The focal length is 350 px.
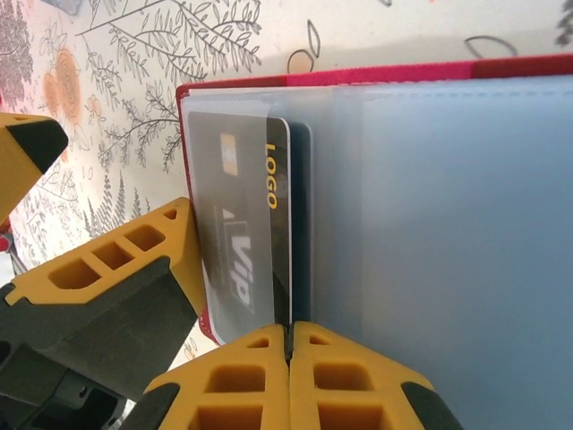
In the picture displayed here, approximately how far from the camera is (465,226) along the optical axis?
0.065m

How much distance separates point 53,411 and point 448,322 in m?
0.107

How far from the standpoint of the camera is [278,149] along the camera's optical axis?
8.5cm

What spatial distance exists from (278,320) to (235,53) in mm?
83

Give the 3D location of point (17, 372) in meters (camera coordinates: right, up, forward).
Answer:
(-0.062, -0.036, 0.080)

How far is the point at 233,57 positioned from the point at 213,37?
0.012 metres

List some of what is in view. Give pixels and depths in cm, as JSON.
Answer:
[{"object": "dark-red folding card holder", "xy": [385, 73], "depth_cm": 7.5}]

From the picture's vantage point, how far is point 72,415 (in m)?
0.107

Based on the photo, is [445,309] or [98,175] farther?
[98,175]

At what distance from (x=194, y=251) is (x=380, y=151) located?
77mm

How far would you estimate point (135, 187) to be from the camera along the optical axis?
0.184 metres

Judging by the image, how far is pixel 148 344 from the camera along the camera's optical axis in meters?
0.108

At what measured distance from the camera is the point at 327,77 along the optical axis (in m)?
0.086

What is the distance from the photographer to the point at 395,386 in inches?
2.44

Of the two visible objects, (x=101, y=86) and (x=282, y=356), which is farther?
(x=101, y=86)

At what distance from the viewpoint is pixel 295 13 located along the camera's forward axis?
0.091 meters

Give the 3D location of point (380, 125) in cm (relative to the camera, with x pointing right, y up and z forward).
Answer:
(1.9, 1.8, 7.2)

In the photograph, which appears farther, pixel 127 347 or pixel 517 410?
pixel 127 347
